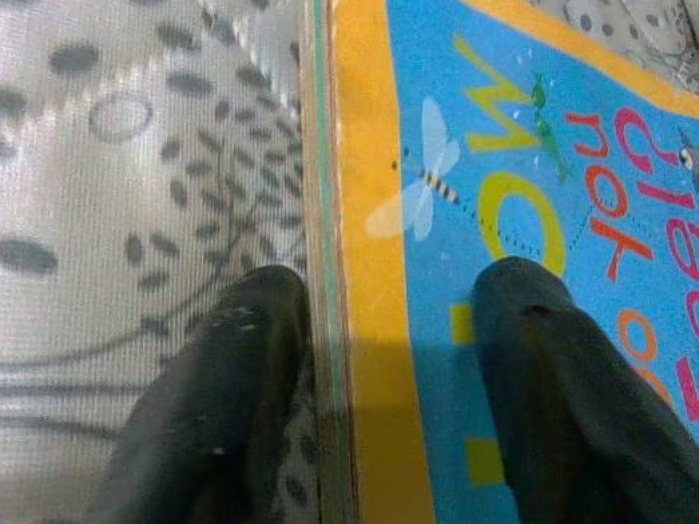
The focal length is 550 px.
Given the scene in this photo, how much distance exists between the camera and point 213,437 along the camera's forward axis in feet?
0.200

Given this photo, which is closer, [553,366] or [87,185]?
[553,366]

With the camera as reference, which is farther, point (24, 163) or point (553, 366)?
point (24, 163)

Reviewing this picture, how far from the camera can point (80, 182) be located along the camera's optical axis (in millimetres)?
94

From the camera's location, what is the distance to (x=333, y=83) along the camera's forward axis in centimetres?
11.2

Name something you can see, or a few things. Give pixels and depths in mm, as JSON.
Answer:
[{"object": "book", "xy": [562, 209], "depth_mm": 144}]

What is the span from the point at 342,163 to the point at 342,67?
0.074 feet

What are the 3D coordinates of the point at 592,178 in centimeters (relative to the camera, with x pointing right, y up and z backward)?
(7.0, 2.4, -15.5)

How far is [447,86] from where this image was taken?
5.10 inches

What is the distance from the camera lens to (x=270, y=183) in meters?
0.109

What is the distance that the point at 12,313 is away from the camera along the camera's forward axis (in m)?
0.082

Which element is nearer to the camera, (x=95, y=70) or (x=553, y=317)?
(x=553, y=317)

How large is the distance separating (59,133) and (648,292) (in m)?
0.153

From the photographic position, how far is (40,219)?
0.089 meters

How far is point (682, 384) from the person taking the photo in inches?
5.92

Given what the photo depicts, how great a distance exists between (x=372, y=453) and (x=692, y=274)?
0.422ft

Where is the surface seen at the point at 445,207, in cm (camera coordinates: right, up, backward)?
(2.1, 1.2, -11.7)
